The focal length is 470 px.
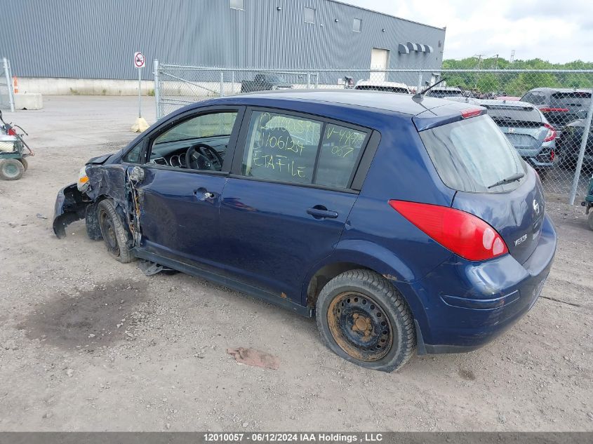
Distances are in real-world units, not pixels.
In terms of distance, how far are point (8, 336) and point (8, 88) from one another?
17485 mm

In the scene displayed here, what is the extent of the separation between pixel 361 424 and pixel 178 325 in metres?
1.71

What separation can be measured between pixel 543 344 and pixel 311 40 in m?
35.9

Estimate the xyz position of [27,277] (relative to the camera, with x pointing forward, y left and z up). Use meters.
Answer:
(4.54, 2.60, -0.54)

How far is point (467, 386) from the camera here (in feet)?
10.1

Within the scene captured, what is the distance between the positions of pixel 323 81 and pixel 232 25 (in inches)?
287

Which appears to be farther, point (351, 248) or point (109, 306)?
point (109, 306)

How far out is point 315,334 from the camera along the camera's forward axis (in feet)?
12.0

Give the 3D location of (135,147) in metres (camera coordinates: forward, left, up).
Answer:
(4.41, 1.51, 0.70)

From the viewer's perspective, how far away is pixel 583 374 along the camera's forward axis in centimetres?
316

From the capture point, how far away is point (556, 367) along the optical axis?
325 centimetres

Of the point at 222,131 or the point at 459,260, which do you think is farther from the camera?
the point at 222,131

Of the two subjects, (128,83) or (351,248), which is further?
(128,83)

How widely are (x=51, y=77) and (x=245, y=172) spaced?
28.4 meters

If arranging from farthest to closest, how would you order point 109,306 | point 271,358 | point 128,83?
point 128,83 > point 109,306 > point 271,358

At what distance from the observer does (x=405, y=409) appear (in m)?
2.84

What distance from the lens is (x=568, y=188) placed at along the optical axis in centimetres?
873

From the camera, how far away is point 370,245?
2904 mm

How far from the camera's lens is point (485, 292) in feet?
8.73

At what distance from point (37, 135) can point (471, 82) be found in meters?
11.4

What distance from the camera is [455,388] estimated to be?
10.0ft

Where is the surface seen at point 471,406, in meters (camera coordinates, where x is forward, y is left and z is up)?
(2.87, -1.07, -1.13)

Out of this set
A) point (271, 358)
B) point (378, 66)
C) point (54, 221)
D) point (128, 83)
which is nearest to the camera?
point (271, 358)
